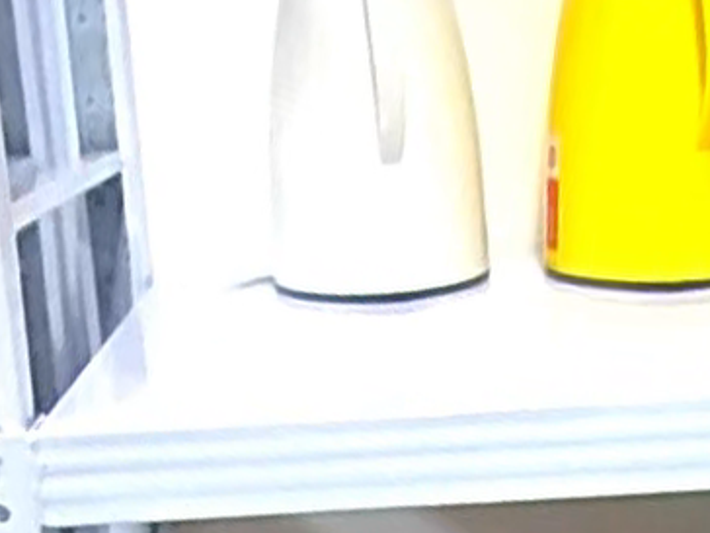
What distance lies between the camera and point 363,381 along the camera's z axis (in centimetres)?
102.2

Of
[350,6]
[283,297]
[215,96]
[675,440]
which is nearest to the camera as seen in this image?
[675,440]

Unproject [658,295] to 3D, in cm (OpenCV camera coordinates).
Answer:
(20.5, 2.0, 91.0)

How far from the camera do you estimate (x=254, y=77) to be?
104.1 centimetres

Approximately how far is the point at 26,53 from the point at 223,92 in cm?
16.0

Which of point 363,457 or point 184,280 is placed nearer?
point 363,457

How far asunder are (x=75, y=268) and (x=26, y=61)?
16.8 cm

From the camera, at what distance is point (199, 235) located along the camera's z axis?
3.444 feet

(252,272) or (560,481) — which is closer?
(560,481)

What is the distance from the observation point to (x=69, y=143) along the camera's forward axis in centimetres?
105.8

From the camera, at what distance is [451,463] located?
2.155ft

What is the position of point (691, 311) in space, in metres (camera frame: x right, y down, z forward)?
(0.225, 0.030, 0.900)

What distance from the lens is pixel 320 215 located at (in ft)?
3.330

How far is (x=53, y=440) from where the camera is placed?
667 millimetres

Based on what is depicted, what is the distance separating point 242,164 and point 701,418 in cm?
48.5

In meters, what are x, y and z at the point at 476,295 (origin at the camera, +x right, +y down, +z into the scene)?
(0.087, 0.021, 0.964)

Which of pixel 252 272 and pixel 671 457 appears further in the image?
pixel 252 272

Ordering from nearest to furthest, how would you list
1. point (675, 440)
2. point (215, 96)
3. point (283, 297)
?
point (675, 440) → point (283, 297) → point (215, 96)

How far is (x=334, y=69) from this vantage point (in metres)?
0.930

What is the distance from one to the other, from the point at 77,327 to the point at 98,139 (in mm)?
151

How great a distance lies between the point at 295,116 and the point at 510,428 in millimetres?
420

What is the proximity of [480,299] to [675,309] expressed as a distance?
5.58 inches

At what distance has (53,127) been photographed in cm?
106.4
